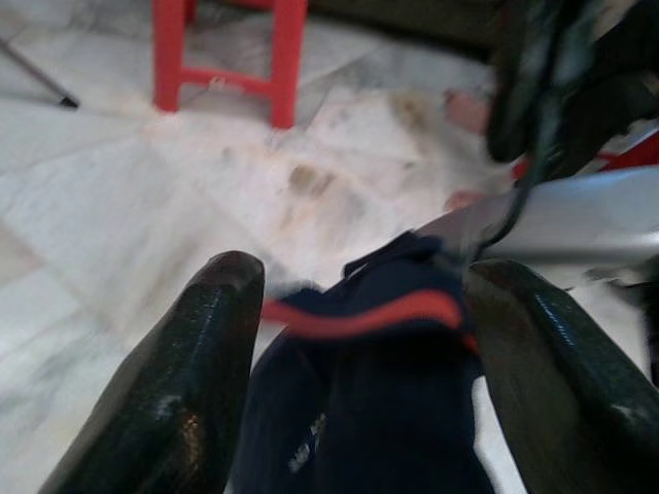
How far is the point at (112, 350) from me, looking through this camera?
733mm.
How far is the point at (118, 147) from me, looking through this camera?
902mm.
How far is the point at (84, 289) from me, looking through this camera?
765mm.
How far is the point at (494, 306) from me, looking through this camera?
87mm.
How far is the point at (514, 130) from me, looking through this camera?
178mm.
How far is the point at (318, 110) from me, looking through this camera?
1116mm.
